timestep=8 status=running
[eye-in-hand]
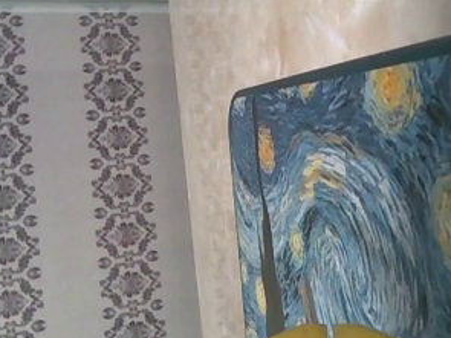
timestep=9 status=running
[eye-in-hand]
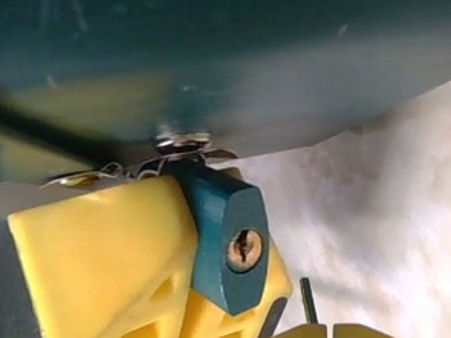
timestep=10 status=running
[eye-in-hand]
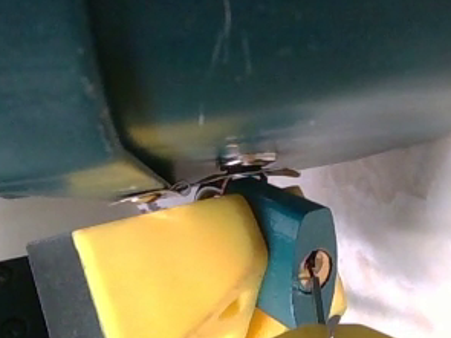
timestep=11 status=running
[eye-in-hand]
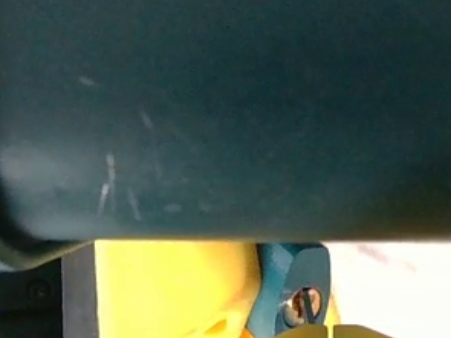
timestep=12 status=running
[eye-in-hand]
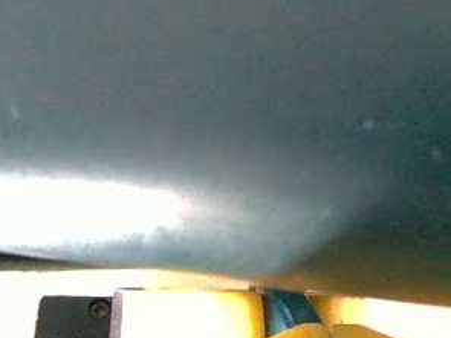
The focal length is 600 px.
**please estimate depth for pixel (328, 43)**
6.6 cm.

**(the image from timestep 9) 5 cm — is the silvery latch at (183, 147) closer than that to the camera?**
No.

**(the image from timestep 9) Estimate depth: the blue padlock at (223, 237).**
11.2 cm.

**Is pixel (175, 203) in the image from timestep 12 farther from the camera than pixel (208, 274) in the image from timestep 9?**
No.

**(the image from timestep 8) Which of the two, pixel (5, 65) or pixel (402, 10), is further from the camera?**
Pixel (5, 65).

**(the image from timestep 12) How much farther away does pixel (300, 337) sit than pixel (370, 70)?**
2.1 cm.

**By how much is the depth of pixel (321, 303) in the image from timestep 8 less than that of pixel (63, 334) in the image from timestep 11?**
3.7 cm.

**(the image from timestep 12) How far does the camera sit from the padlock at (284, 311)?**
11.1 cm.

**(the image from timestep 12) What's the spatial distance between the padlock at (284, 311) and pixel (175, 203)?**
5.0 cm.

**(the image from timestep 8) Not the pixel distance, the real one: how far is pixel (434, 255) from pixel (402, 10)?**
15.4 cm.

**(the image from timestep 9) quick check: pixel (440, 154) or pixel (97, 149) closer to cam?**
Pixel (97, 149).

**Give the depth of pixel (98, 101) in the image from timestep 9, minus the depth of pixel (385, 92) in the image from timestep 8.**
-3.8 cm.

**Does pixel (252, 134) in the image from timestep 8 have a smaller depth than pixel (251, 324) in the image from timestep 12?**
No.

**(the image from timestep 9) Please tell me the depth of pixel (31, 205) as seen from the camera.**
20.0 cm.

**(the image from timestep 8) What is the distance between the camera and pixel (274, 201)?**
15.8 cm.

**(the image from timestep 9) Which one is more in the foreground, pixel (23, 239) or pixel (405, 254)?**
Pixel (23, 239).

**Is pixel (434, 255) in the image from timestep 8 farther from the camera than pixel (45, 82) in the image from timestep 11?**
Yes.

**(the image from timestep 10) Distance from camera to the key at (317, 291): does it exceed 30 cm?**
No.

